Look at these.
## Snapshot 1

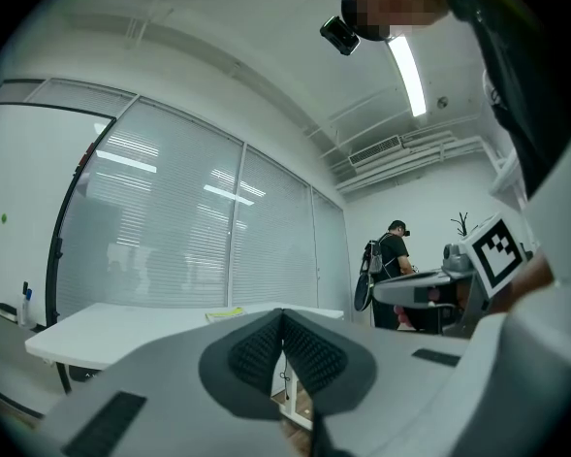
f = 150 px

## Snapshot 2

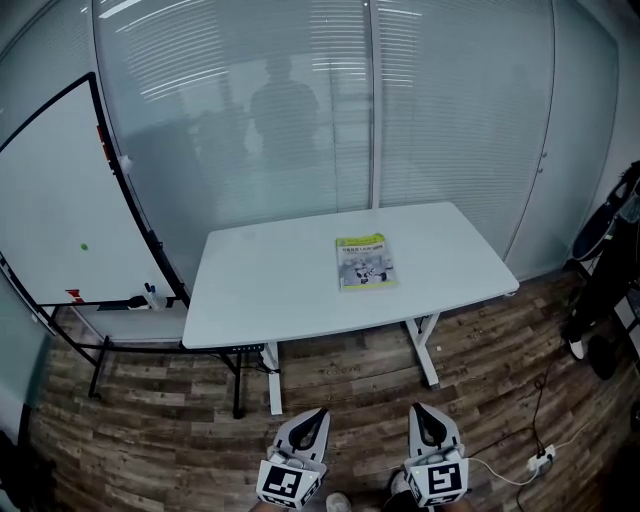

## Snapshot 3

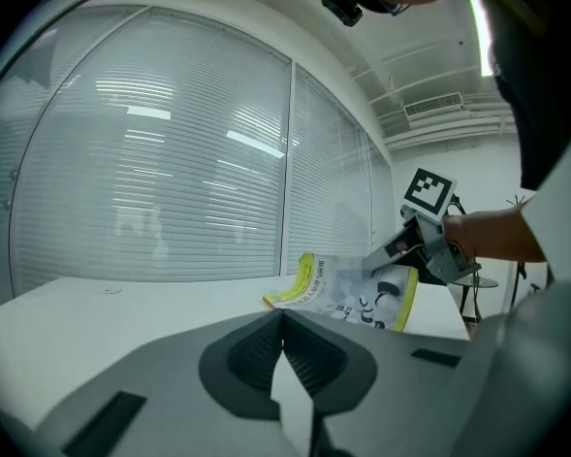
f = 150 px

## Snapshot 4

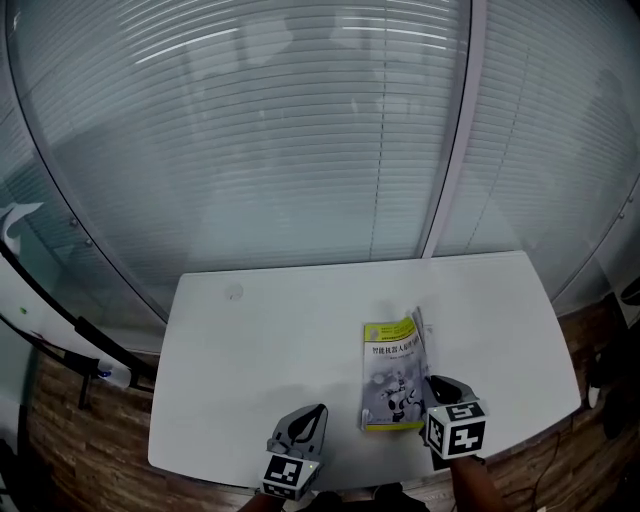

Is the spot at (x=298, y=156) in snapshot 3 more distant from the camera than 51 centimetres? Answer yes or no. yes
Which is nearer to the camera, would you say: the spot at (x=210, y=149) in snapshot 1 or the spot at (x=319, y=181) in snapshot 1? the spot at (x=210, y=149) in snapshot 1
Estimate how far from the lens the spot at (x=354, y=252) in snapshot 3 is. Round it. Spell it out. one hundred three centimetres
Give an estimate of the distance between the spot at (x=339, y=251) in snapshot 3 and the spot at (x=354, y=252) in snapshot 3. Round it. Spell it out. twenty-one centimetres
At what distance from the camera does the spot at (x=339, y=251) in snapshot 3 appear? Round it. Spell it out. ninety centimetres
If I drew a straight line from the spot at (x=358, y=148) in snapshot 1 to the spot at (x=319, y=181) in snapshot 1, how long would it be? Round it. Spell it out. one hundred eleven centimetres
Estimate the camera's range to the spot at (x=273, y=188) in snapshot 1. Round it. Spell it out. one hundred thirty-nine centimetres
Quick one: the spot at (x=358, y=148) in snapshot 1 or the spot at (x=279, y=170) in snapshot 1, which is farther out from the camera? the spot at (x=358, y=148) in snapshot 1
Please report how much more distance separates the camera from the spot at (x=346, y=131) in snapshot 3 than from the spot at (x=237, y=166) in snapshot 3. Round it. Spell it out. fifty-eight centimetres
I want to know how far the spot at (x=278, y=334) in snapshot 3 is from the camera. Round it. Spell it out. nine centimetres
